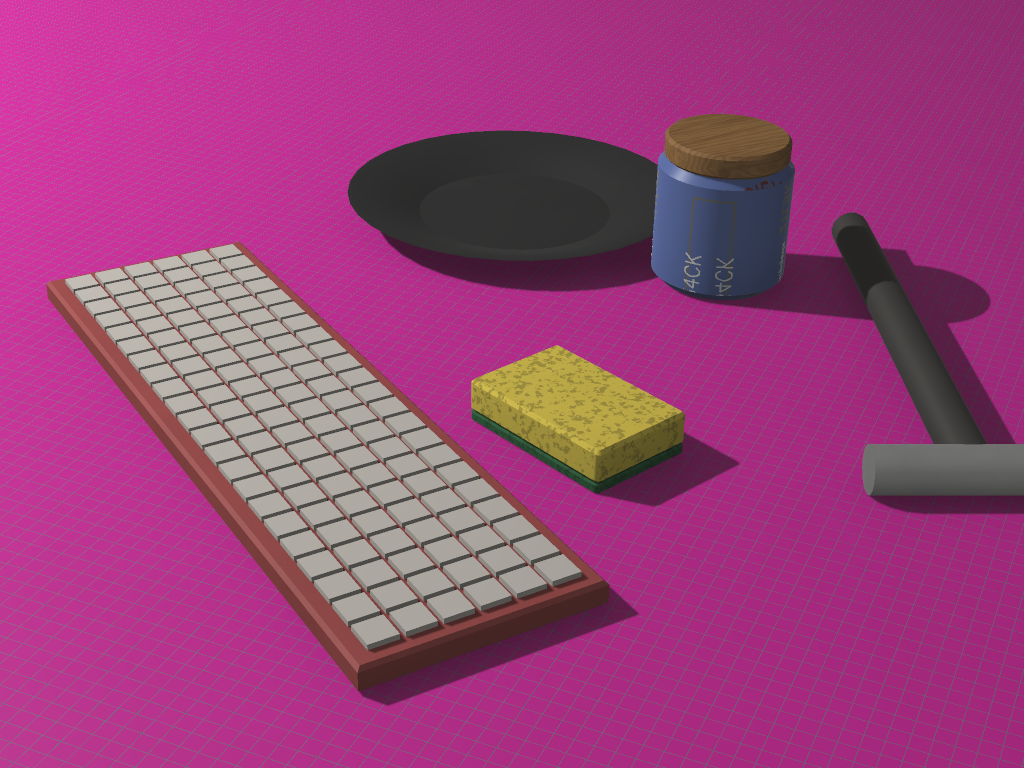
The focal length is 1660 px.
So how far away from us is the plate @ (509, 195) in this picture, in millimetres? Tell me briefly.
Close to 1194 millimeters.

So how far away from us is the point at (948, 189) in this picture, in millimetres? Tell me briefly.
Close to 1233 millimeters.

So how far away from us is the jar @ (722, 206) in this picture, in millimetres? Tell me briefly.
Close to 1025 millimeters.

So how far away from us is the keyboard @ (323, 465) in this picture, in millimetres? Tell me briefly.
Close to 848 millimeters.

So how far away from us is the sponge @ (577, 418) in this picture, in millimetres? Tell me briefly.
Close to 877 millimeters.

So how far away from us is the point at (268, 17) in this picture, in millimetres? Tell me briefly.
Close to 1567 millimeters.

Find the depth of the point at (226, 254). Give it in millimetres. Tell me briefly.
Looks like 1066 millimeters.

